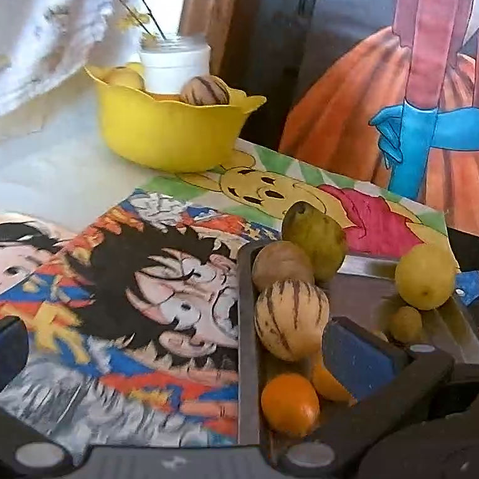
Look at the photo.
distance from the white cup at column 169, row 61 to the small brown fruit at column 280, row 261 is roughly 26.9 cm
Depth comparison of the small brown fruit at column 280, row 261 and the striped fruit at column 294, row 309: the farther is the small brown fruit.
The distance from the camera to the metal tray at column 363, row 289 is 37.4 cm.
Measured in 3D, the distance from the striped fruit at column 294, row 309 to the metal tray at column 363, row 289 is 14.2 cm.
